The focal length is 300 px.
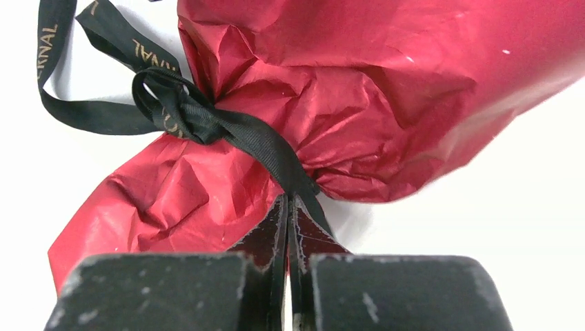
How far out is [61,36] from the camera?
216mm

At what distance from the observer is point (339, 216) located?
18.5 cm

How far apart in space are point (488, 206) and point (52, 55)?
1.008 ft

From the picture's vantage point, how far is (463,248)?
0.567 ft

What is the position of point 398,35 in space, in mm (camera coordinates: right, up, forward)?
(41, 50, 114)

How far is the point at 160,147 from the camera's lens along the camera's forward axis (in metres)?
0.18

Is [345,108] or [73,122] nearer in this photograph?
[345,108]

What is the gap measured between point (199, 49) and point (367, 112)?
4.11 inches

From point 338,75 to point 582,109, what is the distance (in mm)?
142

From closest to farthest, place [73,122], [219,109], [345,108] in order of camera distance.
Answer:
[345,108] → [219,109] → [73,122]

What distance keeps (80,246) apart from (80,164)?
0.08 metres

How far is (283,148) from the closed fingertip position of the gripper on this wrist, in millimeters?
26

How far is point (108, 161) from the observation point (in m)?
0.21

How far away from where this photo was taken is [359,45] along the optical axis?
122 mm

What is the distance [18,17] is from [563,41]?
336mm

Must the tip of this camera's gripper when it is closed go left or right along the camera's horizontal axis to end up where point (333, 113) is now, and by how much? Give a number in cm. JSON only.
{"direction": "right", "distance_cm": 2.3}

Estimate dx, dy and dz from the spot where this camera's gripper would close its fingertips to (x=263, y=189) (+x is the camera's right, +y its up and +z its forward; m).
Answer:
(-0.014, 0.004, 0.020)

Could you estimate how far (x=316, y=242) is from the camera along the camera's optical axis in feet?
0.28

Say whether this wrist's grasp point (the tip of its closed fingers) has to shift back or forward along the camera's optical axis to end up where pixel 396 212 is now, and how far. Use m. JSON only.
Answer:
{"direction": "forward", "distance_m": 0.030}

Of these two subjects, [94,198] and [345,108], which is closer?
[345,108]

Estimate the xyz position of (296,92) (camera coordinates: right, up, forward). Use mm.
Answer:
(3, 38, 155)

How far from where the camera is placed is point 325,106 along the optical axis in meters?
0.15

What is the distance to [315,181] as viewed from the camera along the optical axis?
0.550ft

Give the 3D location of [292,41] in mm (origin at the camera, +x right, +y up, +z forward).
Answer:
(1, 60, 143)

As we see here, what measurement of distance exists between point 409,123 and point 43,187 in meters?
0.26

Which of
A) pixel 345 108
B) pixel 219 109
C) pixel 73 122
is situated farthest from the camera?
pixel 73 122

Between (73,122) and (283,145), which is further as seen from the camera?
(73,122)
